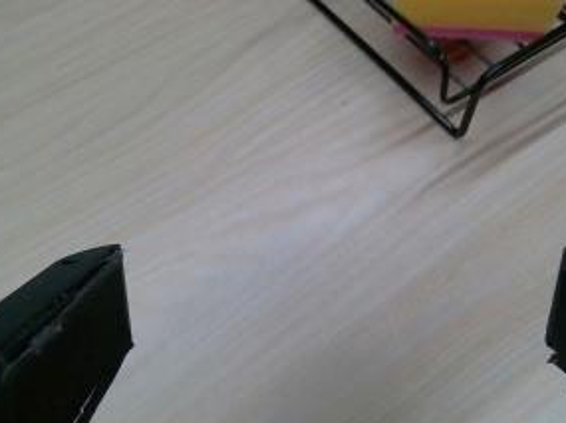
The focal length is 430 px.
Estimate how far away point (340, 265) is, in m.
0.193
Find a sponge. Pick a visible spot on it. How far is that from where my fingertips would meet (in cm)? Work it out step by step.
Where the fingertips would meet: at (337, 263), depth: about 11.2 cm
Sponge: at (515, 20), depth: about 18.9 cm
Forward = object depth - fingertip depth = 18.9 - 11.2 = 7.7 cm
Right of the fingertips: about 8.7 cm
Down from the fingertips: about -10.3 cm
Distance = sqrt(forward^2 + right^2 + down^2) = sqrt(7.7^2 + 8.7^2 + (-10.3)^2) = 15.5 cm
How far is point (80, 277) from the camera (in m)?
0.075
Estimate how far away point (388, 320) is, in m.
0.181
